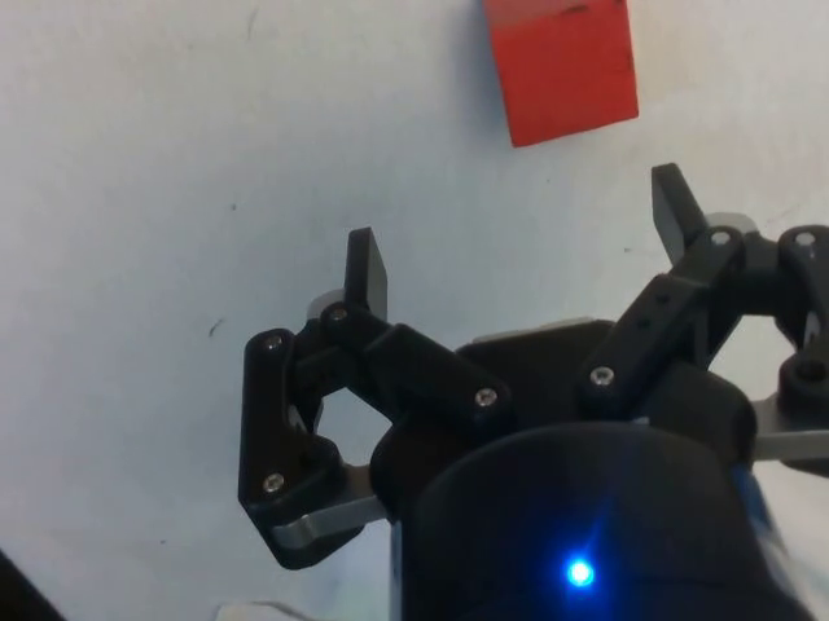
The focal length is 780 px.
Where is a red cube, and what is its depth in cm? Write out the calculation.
Location: (562, 67)
Edges: (497, 74), (631, 49)
Apparent size = sqrt((631 - 497)^2 + (74 - 49)^2) = 136 px
True size ≈ 4.8 cm
Depth = focal length * true size / apparent size = 780 * 4.8 / 136 = 27.5 cm
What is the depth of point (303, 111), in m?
0.352
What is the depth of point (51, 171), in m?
0.374
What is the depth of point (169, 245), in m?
0.401
